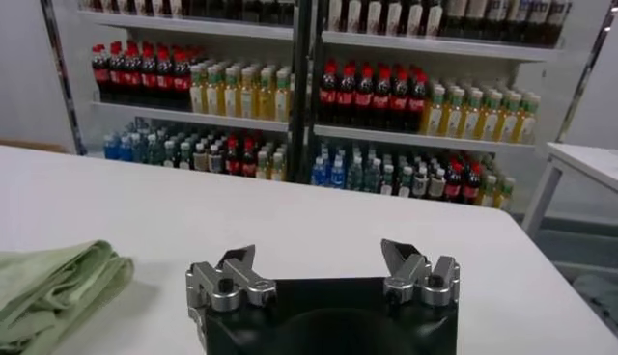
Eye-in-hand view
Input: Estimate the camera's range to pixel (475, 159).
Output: 143.7 centimetres
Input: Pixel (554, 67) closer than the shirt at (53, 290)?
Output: nope
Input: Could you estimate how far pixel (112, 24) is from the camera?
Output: 127.7 centimetres
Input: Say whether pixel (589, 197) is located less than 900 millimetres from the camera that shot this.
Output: nope
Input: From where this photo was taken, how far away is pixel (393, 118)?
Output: 130.8 centimetres
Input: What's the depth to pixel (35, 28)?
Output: 193.9 centimetres
